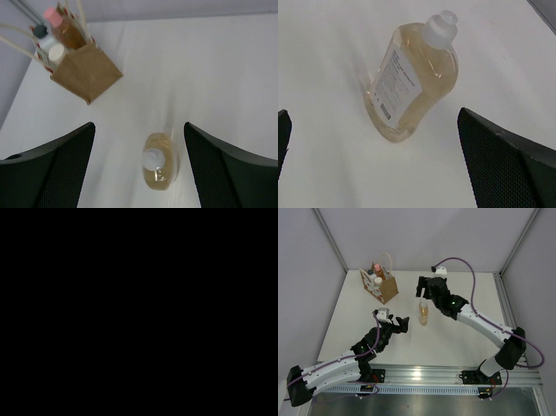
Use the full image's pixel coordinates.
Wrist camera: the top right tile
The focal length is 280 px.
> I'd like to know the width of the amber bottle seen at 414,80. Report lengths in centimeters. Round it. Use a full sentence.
Side to side, the width of the amber bottle seen at 414,80 is about 8 cm.
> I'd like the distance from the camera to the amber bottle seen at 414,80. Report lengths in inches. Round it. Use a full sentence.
The range from the camera to the amber bottle seen at 414,80 is 12 in.
